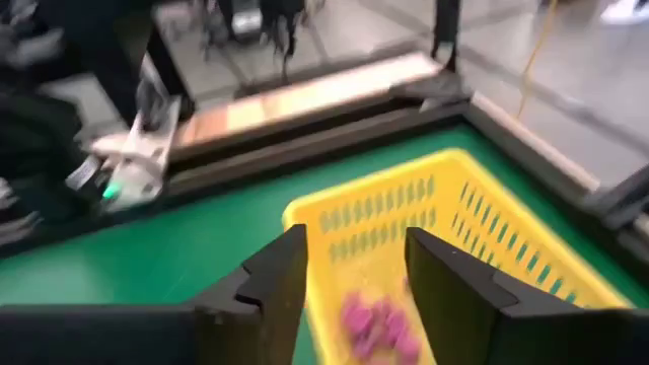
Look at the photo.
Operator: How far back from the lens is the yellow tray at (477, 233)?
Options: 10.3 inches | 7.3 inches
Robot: 7.3 inches
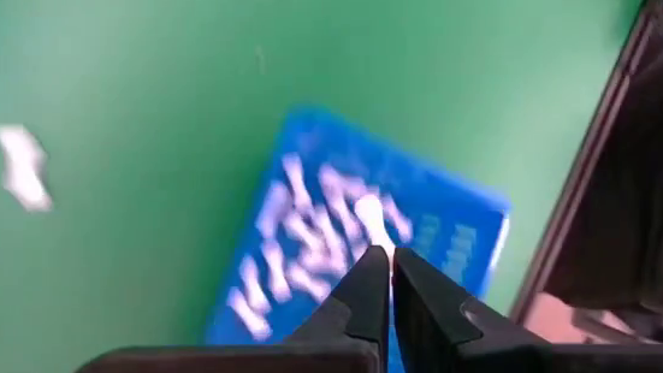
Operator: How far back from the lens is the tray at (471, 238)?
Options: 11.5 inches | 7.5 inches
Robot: 7.5 inches
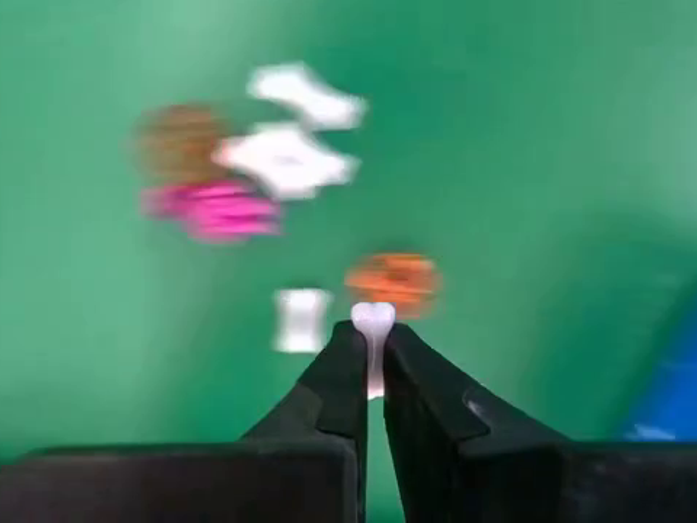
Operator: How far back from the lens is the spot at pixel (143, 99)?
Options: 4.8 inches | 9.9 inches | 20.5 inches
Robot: 4.8 inches
